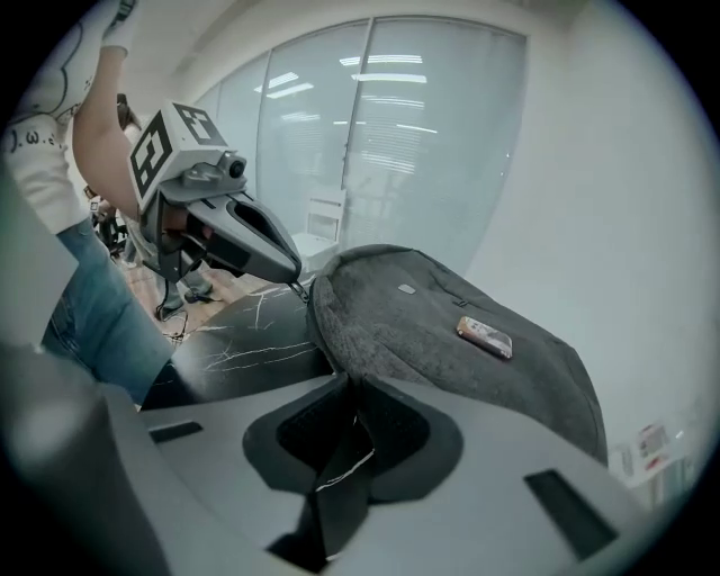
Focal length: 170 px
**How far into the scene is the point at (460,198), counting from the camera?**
89.7 cm

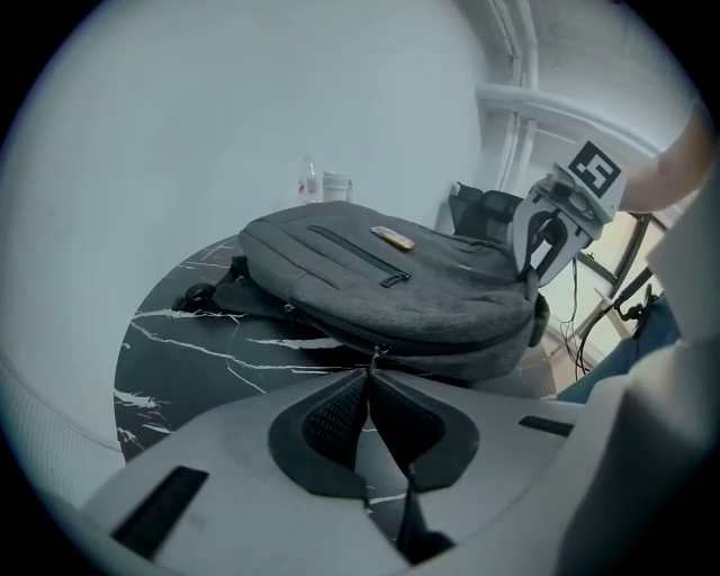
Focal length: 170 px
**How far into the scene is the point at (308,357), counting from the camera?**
17.3 cm

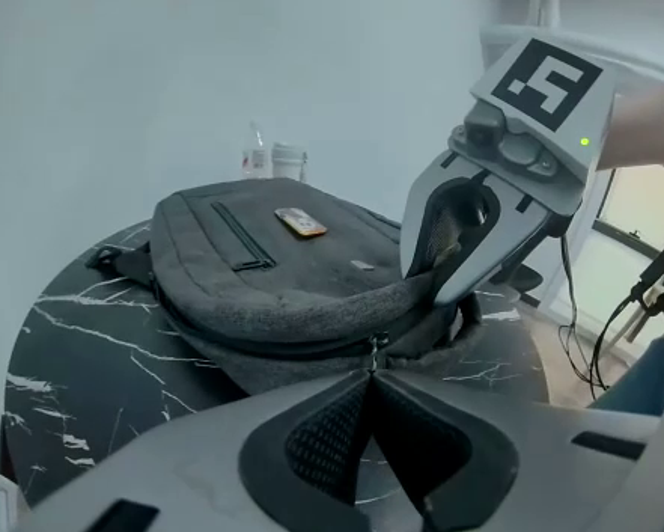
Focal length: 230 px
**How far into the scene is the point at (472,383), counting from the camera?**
20.0 cm

